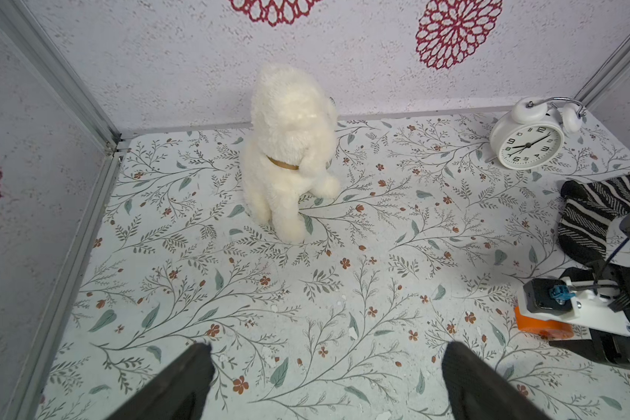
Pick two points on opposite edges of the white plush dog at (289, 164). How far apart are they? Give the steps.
Physical size ≈ 23.3 cm
Endpoints: (286, 65), (292, 242)
Apparent size = √((292 − 286)² + (242 − 65)²) = 177 px
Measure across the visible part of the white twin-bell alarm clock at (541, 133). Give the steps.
Physical size ≈ 11.7 cm
Endpoints: (514, 104), (558, 152)
Apparent size = √((558 − 514)² + (152 − 104)²) = 65 px
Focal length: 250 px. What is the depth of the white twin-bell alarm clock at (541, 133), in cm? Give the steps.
Depth = focal length × physical size / apparent size = 250 × 11.7 / 65 = 45.0 cm
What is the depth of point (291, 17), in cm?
42.7
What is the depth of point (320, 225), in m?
0.432
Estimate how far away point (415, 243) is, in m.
0.425
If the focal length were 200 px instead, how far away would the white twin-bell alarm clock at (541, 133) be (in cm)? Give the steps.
Depth = focal length × physical size / apparent size = 200 × 11.7 / 65 = 36.0 cm
